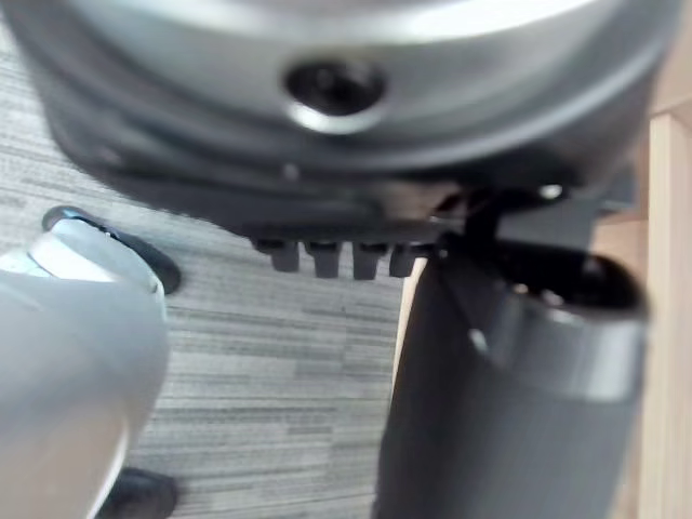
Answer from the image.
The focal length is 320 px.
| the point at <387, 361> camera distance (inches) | 28.0 |
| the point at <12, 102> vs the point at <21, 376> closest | point at <21, 376> |
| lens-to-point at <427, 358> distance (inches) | 2.3 |
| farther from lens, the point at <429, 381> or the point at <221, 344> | point at <221, 344> |
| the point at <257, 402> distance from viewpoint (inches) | 23.5 |
